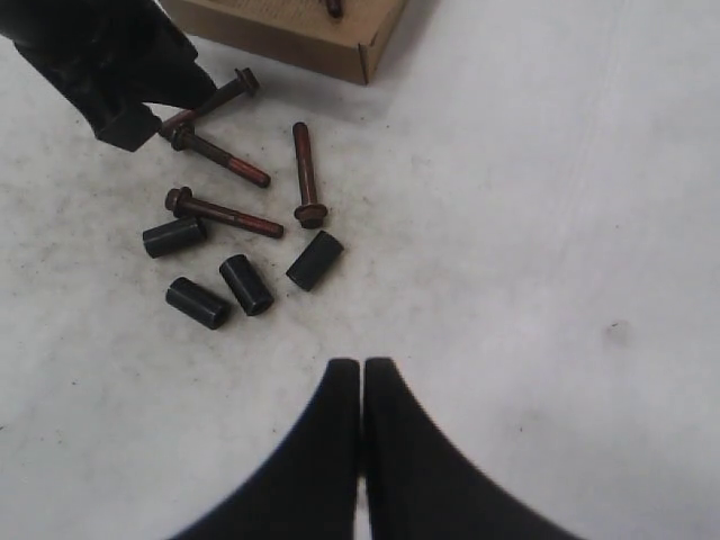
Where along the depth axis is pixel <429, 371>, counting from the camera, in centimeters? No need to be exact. That's 31 centimeters.
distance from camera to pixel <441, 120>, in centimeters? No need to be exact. About 36 centimeters from the camera.
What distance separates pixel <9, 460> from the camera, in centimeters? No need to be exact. Roughly 31 centimeters from the viewpoint.
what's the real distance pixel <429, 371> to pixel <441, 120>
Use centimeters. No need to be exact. Roughly 16 centimeters.
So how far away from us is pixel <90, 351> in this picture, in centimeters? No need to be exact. Somewhere near 33 centimeters.
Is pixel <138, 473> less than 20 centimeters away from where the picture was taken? no
